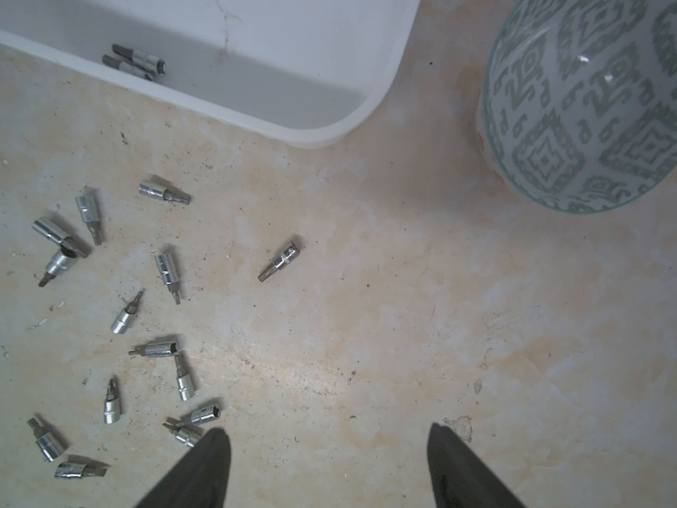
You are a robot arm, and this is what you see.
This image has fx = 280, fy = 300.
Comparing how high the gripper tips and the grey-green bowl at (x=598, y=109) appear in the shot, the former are lower.
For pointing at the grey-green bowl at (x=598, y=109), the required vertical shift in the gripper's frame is up.
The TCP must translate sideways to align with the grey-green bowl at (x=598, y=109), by 0.17 m right.
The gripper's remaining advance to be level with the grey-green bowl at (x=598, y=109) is 0.15 m.
